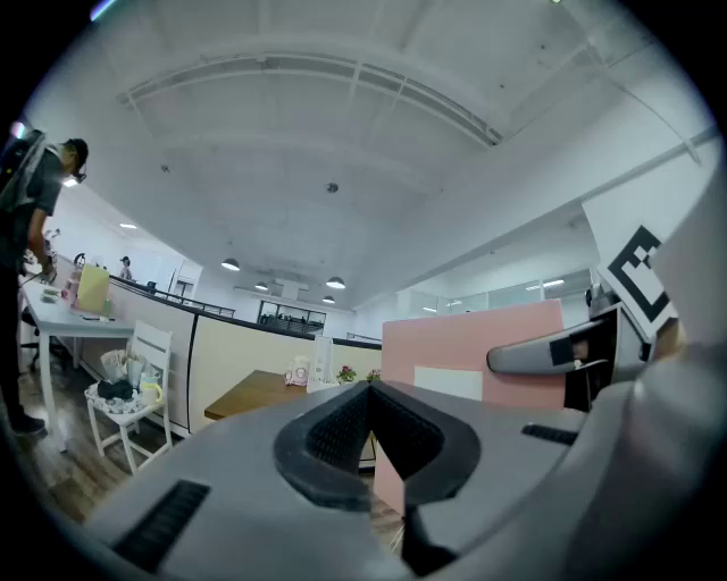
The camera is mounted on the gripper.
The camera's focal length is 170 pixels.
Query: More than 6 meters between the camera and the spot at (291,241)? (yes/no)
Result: no
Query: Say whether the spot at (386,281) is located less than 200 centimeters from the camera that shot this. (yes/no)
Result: no
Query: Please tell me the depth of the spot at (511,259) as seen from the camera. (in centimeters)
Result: Its depth is about 282.1 centimeters.
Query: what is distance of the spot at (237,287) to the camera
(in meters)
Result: The camera is 6.354 meters from the spot at (237,287).
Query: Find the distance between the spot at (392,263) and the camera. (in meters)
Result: It's roughly 3.911 meters from the lens.
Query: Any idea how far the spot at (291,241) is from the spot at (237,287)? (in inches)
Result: Looks like 152.9 inches.
